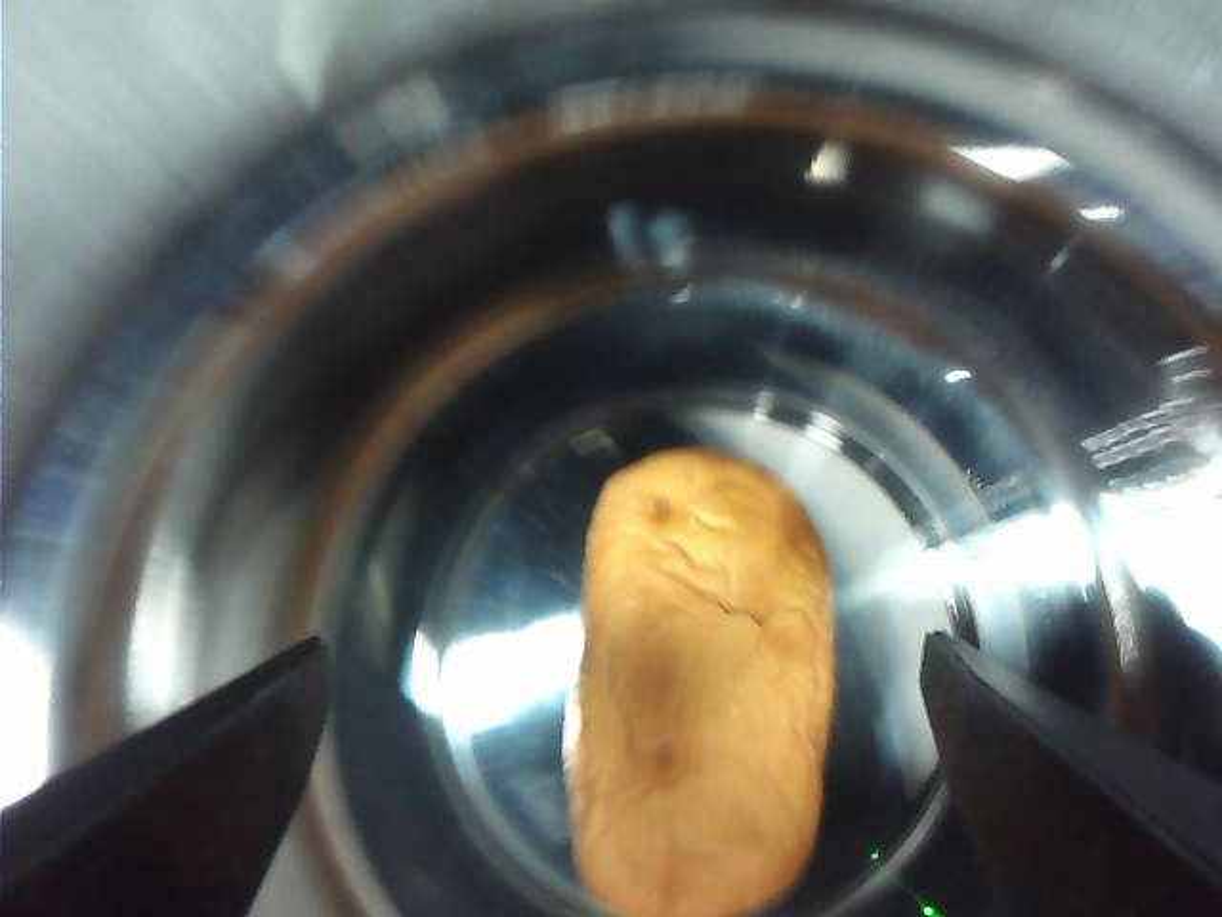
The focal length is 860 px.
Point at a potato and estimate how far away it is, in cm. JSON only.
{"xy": [703, 673], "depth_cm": 14.8}
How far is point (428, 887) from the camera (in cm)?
18.4
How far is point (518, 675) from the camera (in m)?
0.208
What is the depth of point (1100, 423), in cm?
15.6
